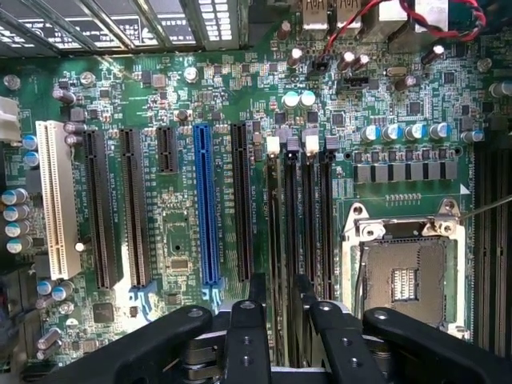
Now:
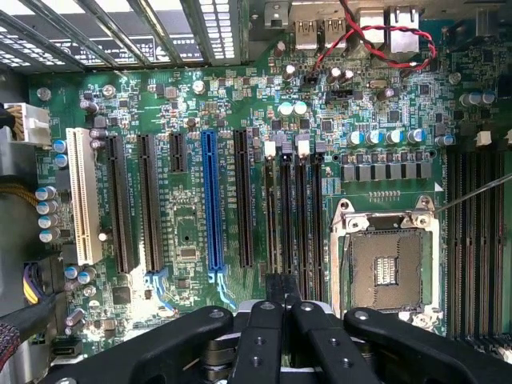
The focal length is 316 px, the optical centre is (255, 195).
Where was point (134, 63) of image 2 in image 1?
[116, 47]
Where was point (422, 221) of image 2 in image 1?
[446, 228]
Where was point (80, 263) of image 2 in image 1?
[53, 277]
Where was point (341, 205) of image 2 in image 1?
[353, 210]
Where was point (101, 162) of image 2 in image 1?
[79, 160]
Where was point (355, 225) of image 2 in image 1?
[370, 232]
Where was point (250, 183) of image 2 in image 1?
[250, 185]
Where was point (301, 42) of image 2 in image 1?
[309, 21]
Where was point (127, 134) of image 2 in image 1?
[109, 128]
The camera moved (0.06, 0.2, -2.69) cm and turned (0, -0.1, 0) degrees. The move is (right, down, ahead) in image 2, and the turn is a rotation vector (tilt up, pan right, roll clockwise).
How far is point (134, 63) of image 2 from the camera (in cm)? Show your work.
Match in image 1: (116, 47)
Lens distortion: small
With the camera's turn undone = (116, 47) rotated by (0, 0.1, 0) degrees = (117, 47)
Disparity in x = 117 - 134 = -17 px
Pixels from centre = 117 - 255 = -138 px
Depth = (focal length * move right - pixels from centre * move ahead) / disparity = (316 * 0.06 - (-138) * (-2.69)) / (-17) = (18.96 - 371.22) / (-17) = -352.26 / (-17) = 20.7 cm
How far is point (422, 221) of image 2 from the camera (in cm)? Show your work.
Match in image 1: (446, 228)
Lens distortion: small
With the camera's turn undone = (446, 228) rotated by (0, 0.1, 0) degrees = (447, 228)
Disparity in x = 447 - 422 = 25 px
Pixels from centre = 447 - 255 = 192 px
Depth = (focal length * move right - pixels from centre * move ahead) / disparity = (316 * 0.06 - 192 * (-2.69)) / 25 = (18.96 - (-516.48)) / 25 = 535.44 / 25 = 21.4 cm
